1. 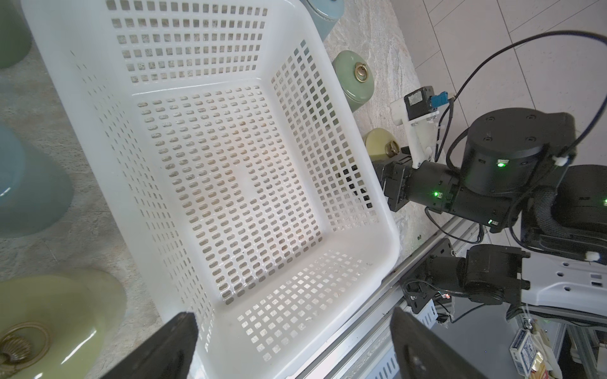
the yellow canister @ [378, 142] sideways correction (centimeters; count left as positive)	-13
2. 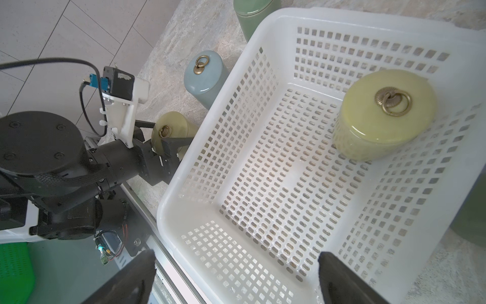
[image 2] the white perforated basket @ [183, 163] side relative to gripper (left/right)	left
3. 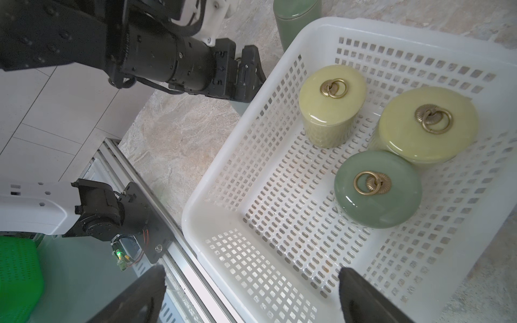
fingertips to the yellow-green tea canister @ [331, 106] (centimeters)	21
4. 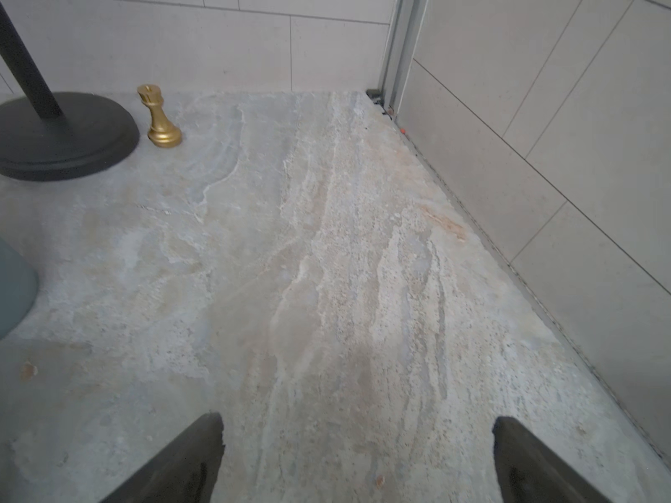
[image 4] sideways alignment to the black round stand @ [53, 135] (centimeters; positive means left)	+27
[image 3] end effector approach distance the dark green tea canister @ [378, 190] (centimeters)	10
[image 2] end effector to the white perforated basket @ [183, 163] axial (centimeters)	17
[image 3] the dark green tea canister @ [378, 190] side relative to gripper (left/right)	right
